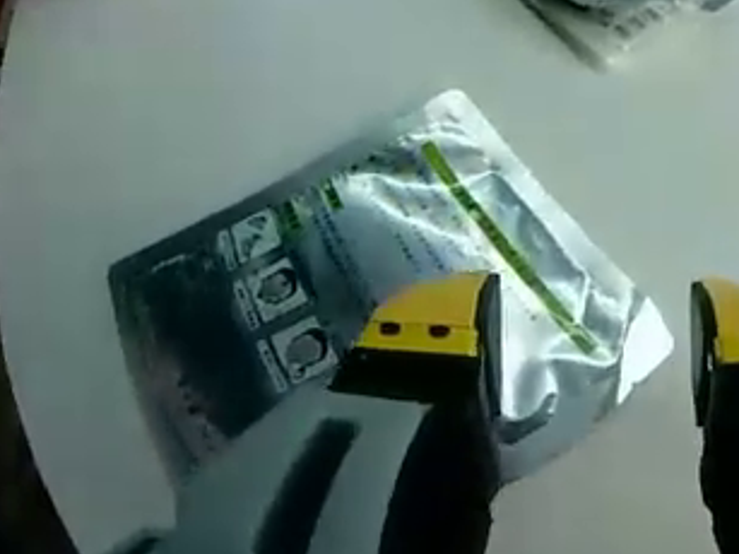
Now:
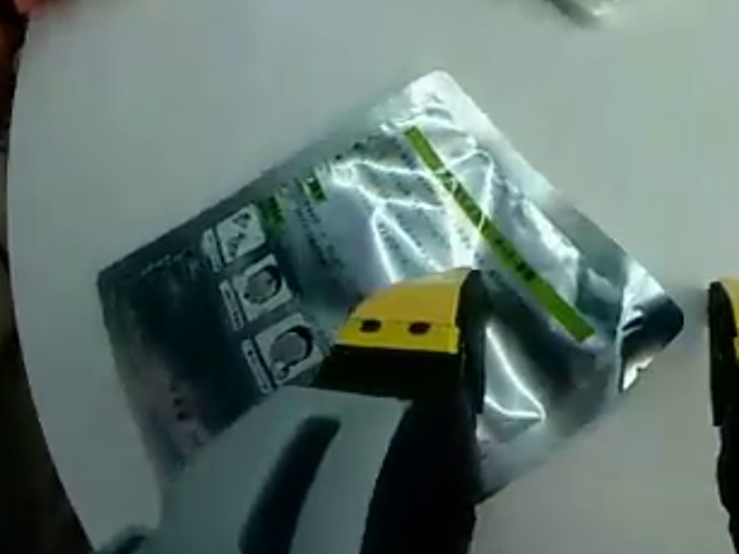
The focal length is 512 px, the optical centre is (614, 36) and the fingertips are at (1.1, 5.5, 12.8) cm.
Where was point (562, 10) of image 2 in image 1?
[574, 52]
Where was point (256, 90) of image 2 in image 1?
[269, 92]
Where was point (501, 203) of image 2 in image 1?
[514, 220]
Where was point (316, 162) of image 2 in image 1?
[333, 171]
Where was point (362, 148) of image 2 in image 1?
[377, 160]
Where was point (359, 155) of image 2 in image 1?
[375, 167]
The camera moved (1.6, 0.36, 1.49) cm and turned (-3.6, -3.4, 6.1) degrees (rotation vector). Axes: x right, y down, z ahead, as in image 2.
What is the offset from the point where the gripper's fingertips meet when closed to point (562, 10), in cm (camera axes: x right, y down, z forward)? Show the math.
Match in image 1: (574, 52)
Lens distortion: small
Corrected for the turn = (574, 52) rotated by (3.6, 3.4, -6.1) degrees = (605, 22)
Disparity in x = 605 - 562 = 43 px
Pixels from centre = 605 - 614 = -9 px
Depth = (focal length * move right - pixels from centre * move ahead) / disparity = (512 * 1.6 - (-9) * 1.49) / 43 = (819.2 - (-13.41)) / 43 = 832.61 / 43 = 19.4 cm
Right of the camera = (x - centre x) * depth / focal length = (562 - 614) * 19.4 / 512 = -2.0 cm
Down from the camera = (y - centre y) * depth / focal length = (10 - 36) * 19.4 / 512 = -1.0 cm
From the fingertips = (right, down, depth) - fingertips = (-2.0, -1.0, 19.4) - (1.1, 5.5, 12.8) = (-3.1, -6.5, 6.6) cm
Is that point where the fingertips would close? no
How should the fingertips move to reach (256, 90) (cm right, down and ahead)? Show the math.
Match in image 1: (269, 92)
Lens distortion: too large to triangulate
Depth by eye ≈ 16.2 cm
Right of the camera ≈ -13.9 cm
Down from the camera ≈ 2.1 cm
From the fingertips = (right, down, depth) - fingertips = (-13.9, 2.1, 16.2) - (1.1, 5.5, 12.8) = (-15.0, -3.4, 3.4) cm
Is that point where the fingertips would close? no
